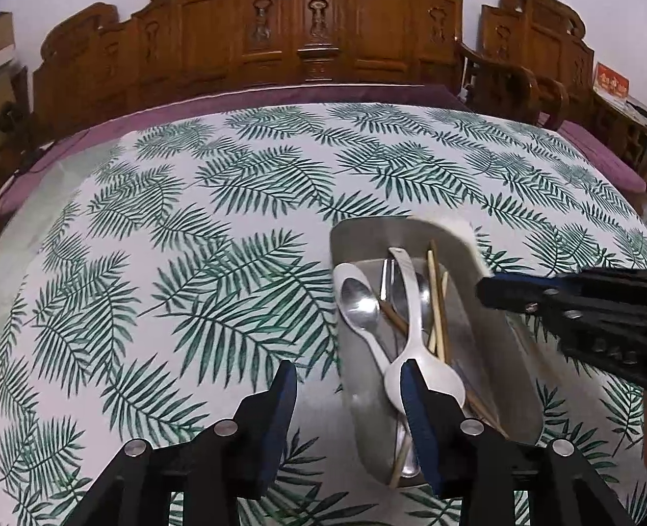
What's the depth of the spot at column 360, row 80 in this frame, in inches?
about 44.0 inches
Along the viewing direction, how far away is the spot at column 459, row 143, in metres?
about 0.502 metres
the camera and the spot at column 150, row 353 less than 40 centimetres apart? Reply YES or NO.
YES
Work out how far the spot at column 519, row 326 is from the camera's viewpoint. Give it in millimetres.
about 249 millimetres
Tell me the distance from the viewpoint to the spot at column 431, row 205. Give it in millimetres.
about 367 millimetres
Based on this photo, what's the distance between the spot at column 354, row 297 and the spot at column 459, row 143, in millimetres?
about 414 millimetres
